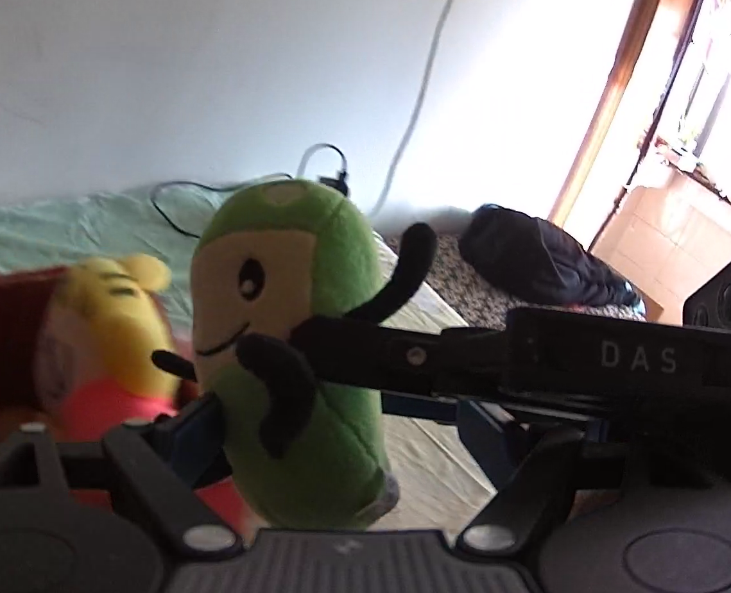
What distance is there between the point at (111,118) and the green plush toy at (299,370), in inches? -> 24.2 in.
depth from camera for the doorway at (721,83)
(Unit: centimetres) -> 150.9 cm.
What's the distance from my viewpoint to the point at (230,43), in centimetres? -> 59.5 cm.
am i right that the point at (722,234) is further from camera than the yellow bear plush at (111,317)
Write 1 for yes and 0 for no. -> 1
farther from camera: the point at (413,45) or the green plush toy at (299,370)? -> The point at (413,45).
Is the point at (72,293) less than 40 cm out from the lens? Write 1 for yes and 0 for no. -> 1
